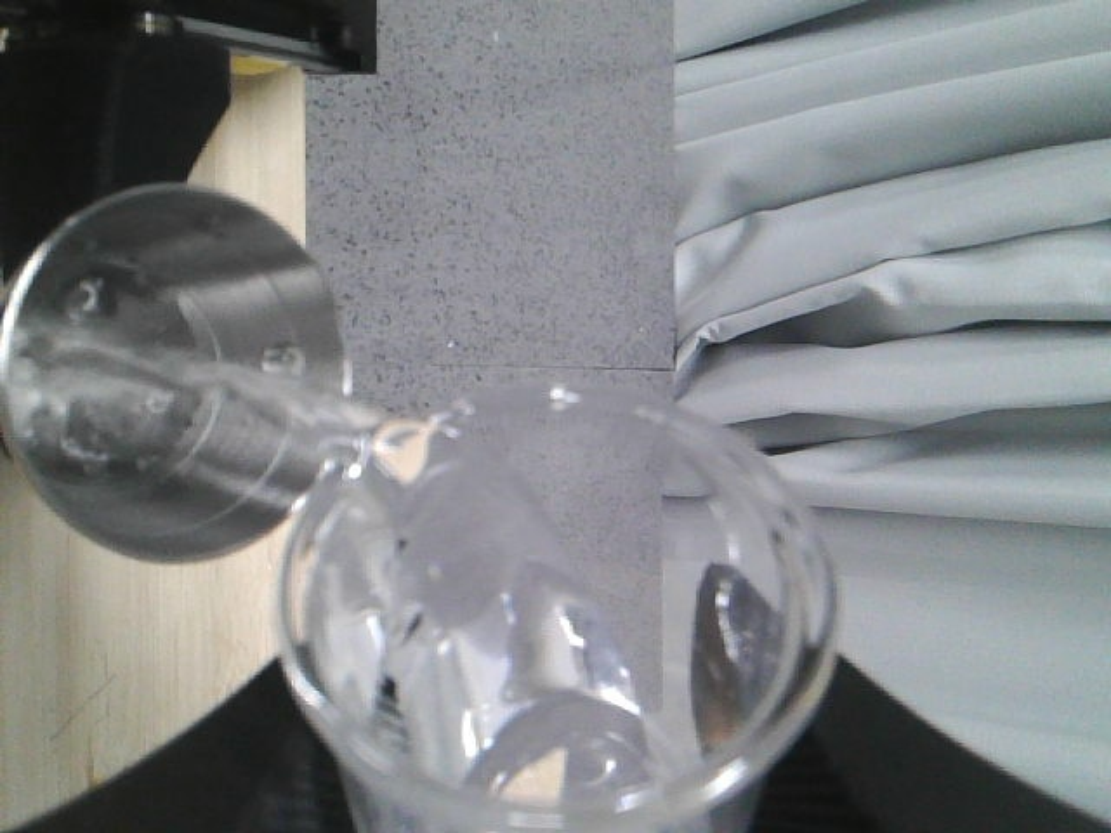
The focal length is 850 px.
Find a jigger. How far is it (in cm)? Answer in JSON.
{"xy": [179, 269], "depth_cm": 11.3}
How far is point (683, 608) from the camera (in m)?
0.106
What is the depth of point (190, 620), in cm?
24.5
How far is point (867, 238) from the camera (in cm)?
48.3
